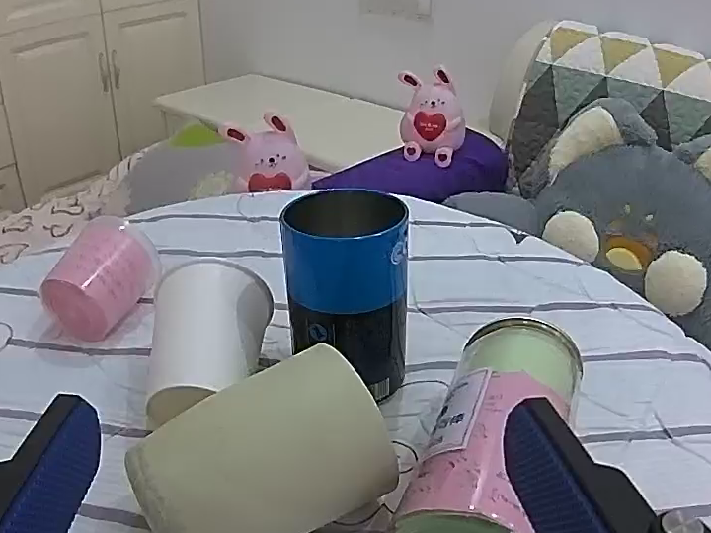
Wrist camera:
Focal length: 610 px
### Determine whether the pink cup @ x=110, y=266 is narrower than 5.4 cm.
Nope.

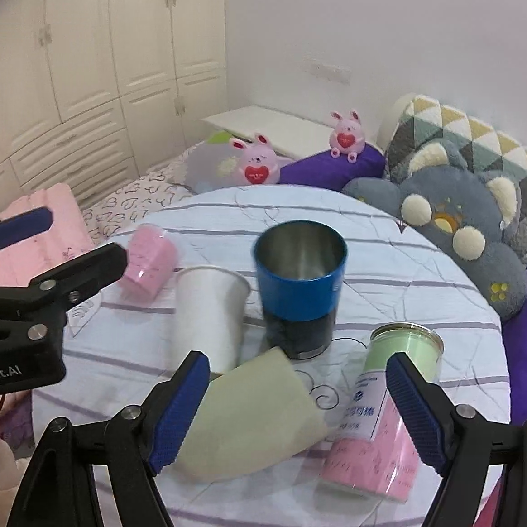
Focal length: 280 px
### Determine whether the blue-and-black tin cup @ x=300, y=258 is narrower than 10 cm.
Yep.

